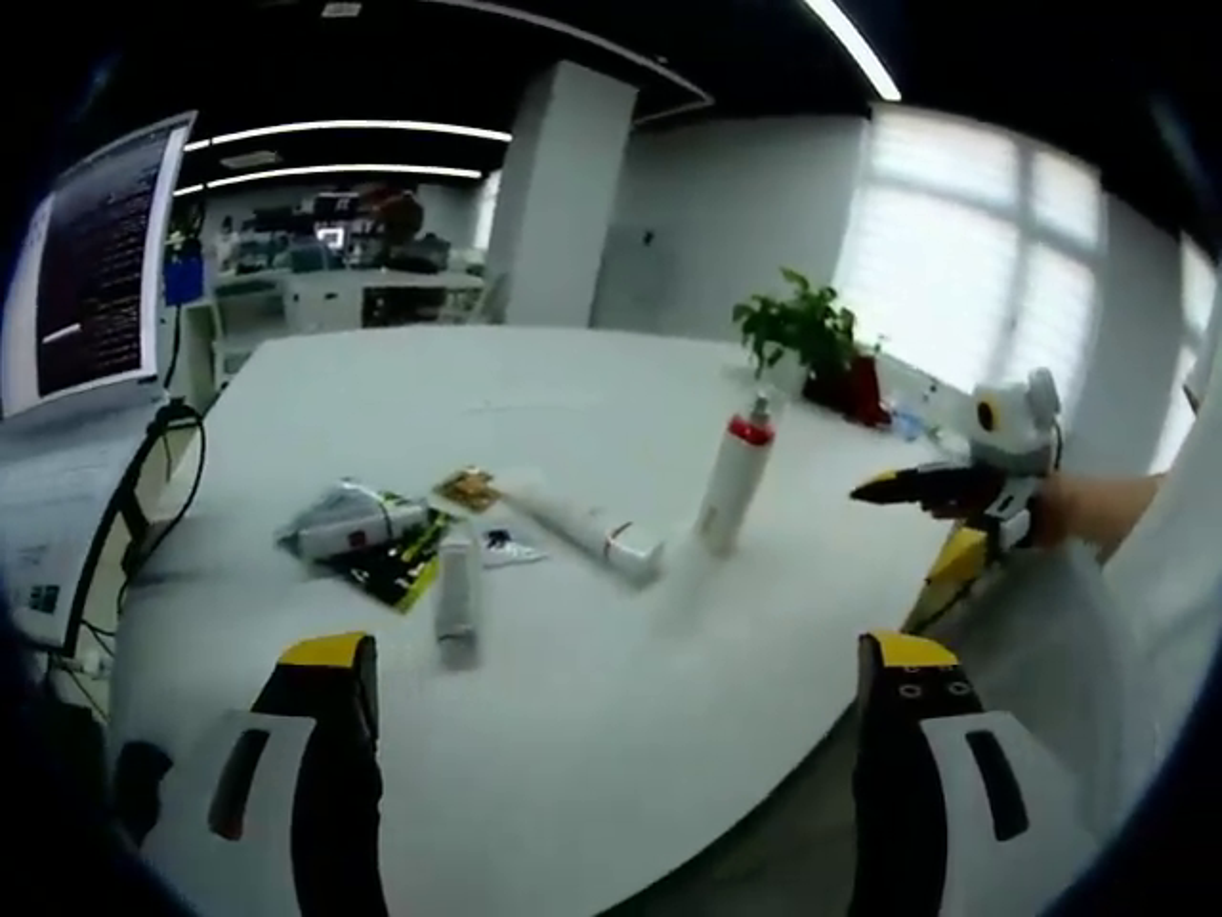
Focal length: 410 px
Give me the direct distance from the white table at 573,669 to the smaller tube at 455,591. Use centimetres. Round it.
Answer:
They're about 10 centimetres apart.
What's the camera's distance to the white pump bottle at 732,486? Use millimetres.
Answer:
Roughly 360 millimetres.
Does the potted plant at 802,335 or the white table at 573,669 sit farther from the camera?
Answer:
Farther: the potted plant
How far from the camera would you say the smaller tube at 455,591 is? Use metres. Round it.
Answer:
The smaller tube at 455,591 sits about 0.25 metres away.
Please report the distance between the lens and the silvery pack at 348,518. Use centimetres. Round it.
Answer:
The depth is 27 centimetres.
